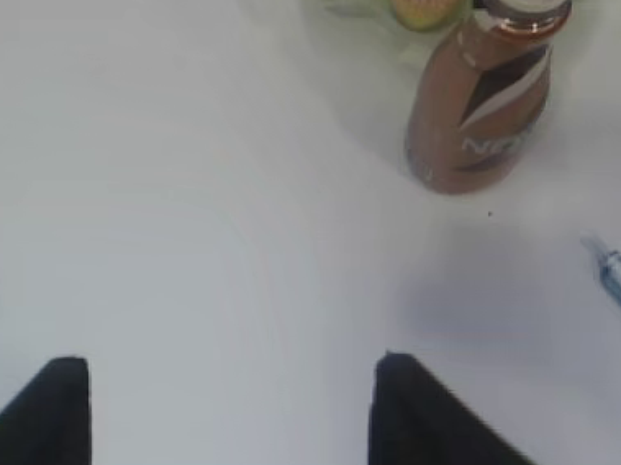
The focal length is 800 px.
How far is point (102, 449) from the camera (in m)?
0.397
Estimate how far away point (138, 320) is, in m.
0.421
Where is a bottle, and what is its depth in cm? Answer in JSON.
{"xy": [484, 81], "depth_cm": 34.5}
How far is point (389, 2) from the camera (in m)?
0.474
